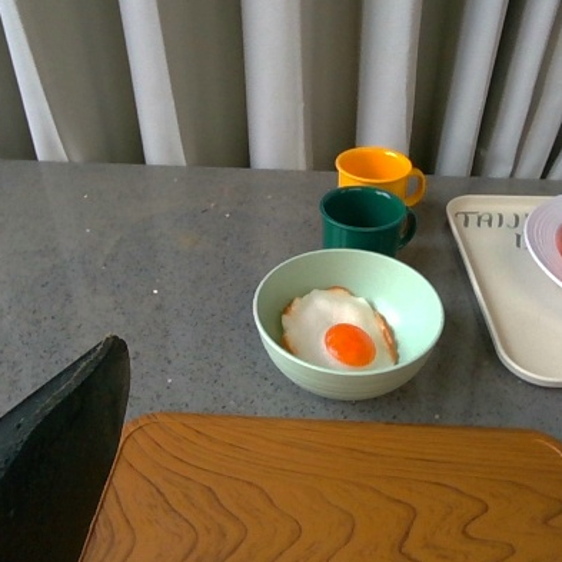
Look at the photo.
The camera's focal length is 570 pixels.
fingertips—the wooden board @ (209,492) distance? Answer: Close to 25.9 centimeters.
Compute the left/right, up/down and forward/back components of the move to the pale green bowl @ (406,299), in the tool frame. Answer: Move the gripper 7.1 centimeters to the right, 18.7 centimeters down and 27.2 centimeters forward.
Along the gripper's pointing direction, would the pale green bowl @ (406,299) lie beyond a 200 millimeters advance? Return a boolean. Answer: true
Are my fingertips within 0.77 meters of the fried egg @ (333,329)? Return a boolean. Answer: true
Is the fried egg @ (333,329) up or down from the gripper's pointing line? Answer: For pointing at the fried egg @ (333,329), the required vertical shift in the gripper's own frame is down.
